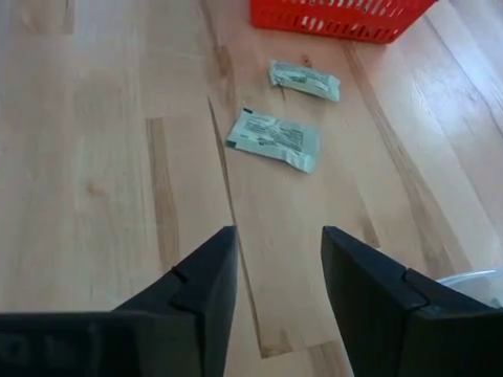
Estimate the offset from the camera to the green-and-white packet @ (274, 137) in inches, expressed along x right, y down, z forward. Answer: 0.5, -1.3, 9.0
